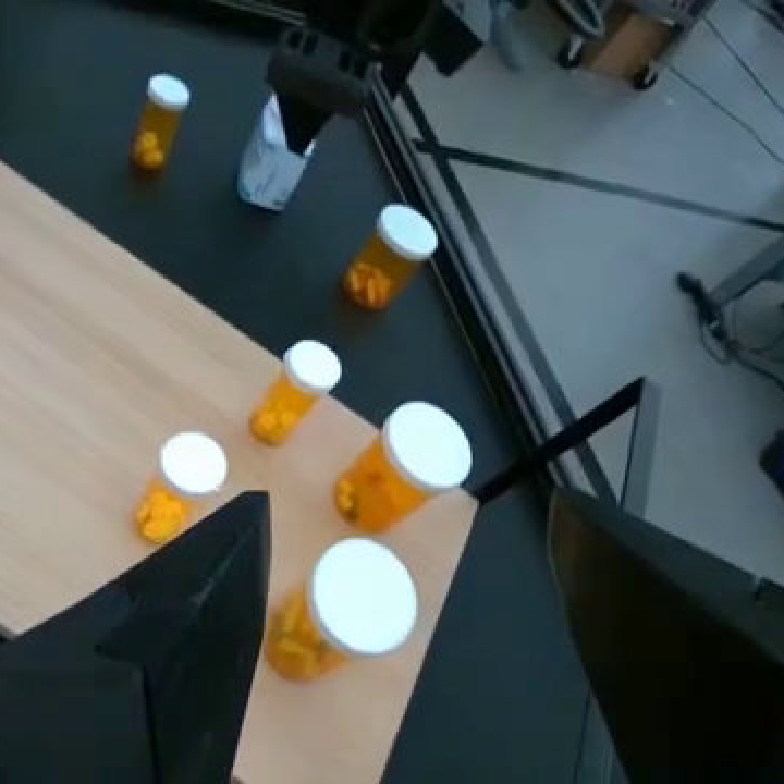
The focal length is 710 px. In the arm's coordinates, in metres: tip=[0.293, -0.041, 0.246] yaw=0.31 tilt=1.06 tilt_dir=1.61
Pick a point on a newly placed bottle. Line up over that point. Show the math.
Newly placed bottle: pixel (345, 617)
Spot straight below the gripper: (131, 749)
Error right in the picture ≈ 0.059 m
Error up in the picture ≈ 0.039 m
Picture right, in the arm's axes = (cos(yaw), sin(yaw)) = (cos(0.31), sin(0.31)) = (0.952, 0.305)
Picture up, in the arm's axes = (-sin(yaw), cos(yaw)) = (-0.305, 0.952)
Move = error right × picture right + error up × picture up = 0.059 × (0.952, 0.305) + 0.039 × (-0.305, 0.952) = (0.044, 0.055) m
Goal = tip + move = (0.293, -0.041) + (0.044, 0.055) = (0.337, 0.014) m
Distance to move = √(0.044² + 0.055²) = 0.070 m
Lined up already (within 0.02 m)? 0.070 ≥ 0.02, so no
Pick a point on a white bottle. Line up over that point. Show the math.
White bottle: pixel (273, 166)
Spot straight below the gripper: (131, 749)
Error right in the picture ≈ 0.032 m
Error up in the picture ≈ 0.383 m
Picture right, in the arm's axes = (cos(yaw), sin(yaw)) = (cos(0.31), sin(0.31)) = (0.952, 0.305)
Picture up, in the arm's axes = (-sin(yaw), cos(yaw)) = (-0.305, 0.952)
Move = error right × picture right + error up × picture up = 0.032 × (0.952, 0.305) + 0.383 × (-0.305, 0.952) = (-0.086, 0.374) m
Goal = tip + move = (0.293, -0.041) + (-0.086, 0.374) = (0.207, 0.333) m
Distance to move = √((-0.086)² + 0.374²) = 0.384 m
Lined up already (within 0.02 m)? 0.384 ≥ 0.02, so no
